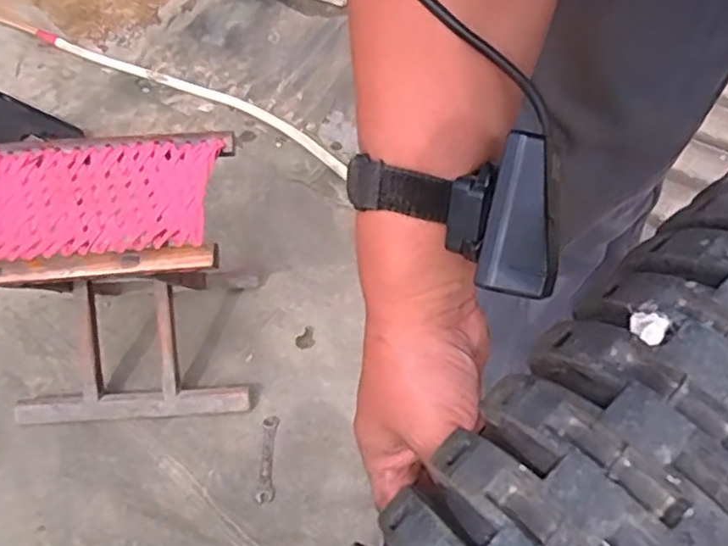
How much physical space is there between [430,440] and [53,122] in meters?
1.32

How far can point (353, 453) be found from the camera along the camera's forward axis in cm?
82.8

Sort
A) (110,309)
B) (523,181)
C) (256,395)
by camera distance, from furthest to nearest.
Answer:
(110,309)
(256,395)
(523,181)

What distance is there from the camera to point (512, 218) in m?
0.28

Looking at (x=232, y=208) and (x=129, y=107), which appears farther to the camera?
(x=129, y=107)

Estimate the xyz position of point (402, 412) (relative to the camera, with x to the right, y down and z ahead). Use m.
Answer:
(0.018, 0.066, 0.308)

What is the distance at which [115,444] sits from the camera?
0.84m

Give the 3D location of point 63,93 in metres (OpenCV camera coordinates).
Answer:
(-0.663, -0.396, 1.424)

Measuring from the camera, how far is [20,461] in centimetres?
83.9

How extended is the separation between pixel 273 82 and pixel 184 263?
85.3cm

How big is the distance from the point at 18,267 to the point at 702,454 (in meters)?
0.72

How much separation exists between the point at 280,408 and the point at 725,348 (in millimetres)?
816

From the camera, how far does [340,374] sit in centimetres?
91.5

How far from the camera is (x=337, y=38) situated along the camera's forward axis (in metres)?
1.46

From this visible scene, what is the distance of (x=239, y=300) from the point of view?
1.03m

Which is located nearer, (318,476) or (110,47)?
(318,476)

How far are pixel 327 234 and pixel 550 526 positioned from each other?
1.04 meters

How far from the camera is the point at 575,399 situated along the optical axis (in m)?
0.11

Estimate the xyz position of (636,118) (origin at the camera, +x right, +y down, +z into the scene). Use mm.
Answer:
(177, -100, 431)

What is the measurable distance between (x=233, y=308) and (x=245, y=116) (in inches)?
20.92

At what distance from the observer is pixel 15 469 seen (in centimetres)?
83.2

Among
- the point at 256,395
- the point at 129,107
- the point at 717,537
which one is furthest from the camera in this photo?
the point at 129,107

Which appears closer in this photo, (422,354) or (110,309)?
(422,354)
